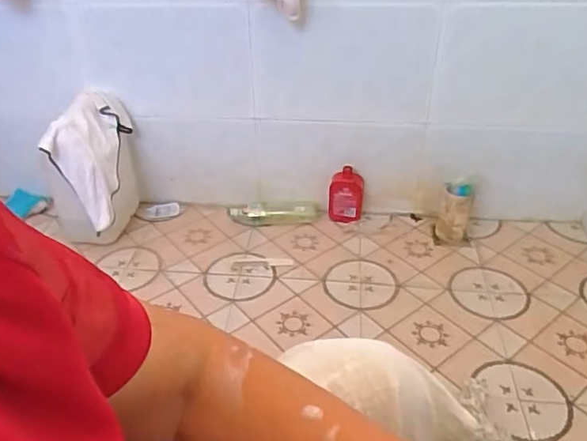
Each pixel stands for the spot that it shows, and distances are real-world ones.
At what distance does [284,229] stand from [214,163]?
268 mm

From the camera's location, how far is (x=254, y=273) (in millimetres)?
1302

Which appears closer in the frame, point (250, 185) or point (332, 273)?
point (332, 273)

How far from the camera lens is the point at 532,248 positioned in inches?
53.49

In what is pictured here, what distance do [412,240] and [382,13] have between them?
0.56 m

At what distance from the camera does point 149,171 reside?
146.7 cm

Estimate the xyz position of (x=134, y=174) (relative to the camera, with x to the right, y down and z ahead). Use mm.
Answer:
(-444, -130, 1468)

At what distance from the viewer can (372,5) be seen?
46.32 inches

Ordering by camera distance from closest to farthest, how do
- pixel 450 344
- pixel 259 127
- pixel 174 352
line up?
pixel 174 352
pixel 450 344
pixel 259 127

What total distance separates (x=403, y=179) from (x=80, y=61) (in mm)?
887

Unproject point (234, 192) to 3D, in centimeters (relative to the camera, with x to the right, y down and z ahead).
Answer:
(-16.6, -7.9, 148.7)

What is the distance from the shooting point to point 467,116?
1304mm

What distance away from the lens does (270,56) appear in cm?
125.1

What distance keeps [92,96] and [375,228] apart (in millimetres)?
801

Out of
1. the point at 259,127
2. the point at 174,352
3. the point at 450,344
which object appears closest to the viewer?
the point at 174,352

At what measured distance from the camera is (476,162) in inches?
53.49

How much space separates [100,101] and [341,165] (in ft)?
2.09

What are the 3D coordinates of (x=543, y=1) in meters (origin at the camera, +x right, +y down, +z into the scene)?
(0.536, -0.472, 1.153)

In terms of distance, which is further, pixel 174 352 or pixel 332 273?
pixel 332 273

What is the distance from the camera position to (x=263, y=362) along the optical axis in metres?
0.38

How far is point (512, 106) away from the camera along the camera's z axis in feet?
4.19

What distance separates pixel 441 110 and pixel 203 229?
2.271 ft

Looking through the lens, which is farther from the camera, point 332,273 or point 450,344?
point 332,273
